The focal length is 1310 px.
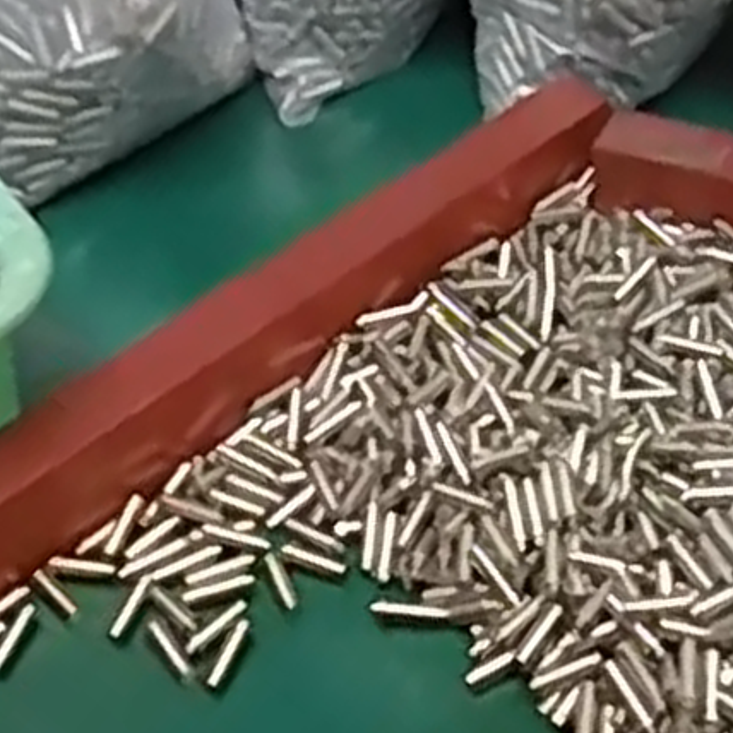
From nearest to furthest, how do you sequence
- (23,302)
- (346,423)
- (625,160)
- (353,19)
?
(23,302) < (346,423) < (625,160) < (353,19)

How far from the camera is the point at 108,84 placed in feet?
1.695

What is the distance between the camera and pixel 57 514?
1.377 feet

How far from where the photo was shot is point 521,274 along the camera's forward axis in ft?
1.562

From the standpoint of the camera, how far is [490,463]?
1.330ft

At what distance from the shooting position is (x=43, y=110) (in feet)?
1.711

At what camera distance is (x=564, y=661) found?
36.3cm

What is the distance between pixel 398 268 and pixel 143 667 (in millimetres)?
164

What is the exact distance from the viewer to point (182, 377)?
42.4 cm

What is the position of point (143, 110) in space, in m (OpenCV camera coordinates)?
(-0.092, -0.105, 0.541)

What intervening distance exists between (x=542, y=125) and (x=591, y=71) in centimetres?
4.9

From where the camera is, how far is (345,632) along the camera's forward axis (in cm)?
39.2

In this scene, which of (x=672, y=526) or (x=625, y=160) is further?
(x=625, y=160)

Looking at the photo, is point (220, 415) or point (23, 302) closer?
point (23, 302)

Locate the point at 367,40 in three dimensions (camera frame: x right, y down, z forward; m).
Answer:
(0.000, -0.144, 0.569)

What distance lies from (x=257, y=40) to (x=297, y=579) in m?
0.278

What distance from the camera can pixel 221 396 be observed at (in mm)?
448

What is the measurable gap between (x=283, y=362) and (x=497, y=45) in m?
0.177

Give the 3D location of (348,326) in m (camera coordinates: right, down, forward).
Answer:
(-0.006, -0.014, 0.459)

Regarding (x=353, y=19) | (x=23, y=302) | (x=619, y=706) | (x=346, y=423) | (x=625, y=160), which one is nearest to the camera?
(x=619, y=706)

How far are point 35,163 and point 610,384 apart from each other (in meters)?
0.255

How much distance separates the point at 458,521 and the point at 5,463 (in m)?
0.135
